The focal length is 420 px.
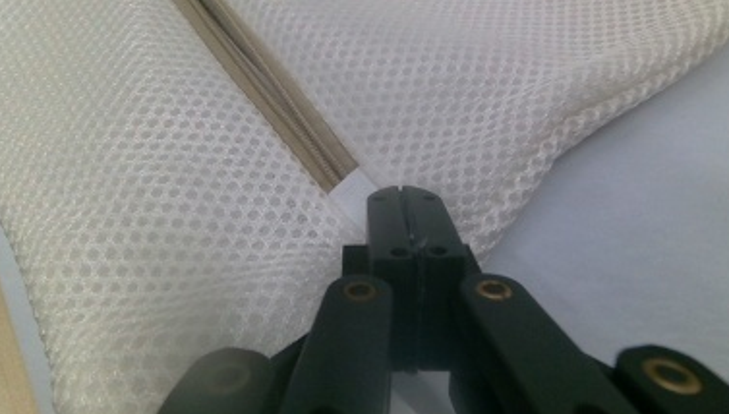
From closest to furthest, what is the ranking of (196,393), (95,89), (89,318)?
1. (196,393)
2. (89,318)
3. (95,89)

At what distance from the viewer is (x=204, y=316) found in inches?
3.23

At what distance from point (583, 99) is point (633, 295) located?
0.172ft

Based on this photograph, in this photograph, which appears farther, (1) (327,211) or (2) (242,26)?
(2) (242,26)

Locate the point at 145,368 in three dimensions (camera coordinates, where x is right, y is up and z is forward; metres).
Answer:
(-0.039, -0.029, 0.075)

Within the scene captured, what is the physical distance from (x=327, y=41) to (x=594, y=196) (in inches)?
3.54

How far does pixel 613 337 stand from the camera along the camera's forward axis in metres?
0.10

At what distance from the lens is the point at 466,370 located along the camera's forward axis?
0.07 metres

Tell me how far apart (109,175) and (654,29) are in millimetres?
157

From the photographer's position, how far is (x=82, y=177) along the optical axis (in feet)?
0.32

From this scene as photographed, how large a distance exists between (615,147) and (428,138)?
2.38 inches

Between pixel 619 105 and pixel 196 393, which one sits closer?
pixel 196 393

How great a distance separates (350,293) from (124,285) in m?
0.05

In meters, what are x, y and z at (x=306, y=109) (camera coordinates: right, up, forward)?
(-0.016, 0.027, 0.116)

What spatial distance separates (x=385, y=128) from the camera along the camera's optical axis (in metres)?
0.11

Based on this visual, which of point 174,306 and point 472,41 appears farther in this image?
point 472,41

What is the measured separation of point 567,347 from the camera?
0.05m

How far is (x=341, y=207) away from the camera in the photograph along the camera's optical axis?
96mm

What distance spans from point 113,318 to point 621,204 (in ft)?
0.44

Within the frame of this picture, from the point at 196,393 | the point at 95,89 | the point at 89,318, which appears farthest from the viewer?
the point at 95,89

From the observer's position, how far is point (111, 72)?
0.12 m

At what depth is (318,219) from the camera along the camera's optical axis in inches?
3.70

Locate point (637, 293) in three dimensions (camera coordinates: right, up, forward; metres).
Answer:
(0.071, -0.022, 0.110)
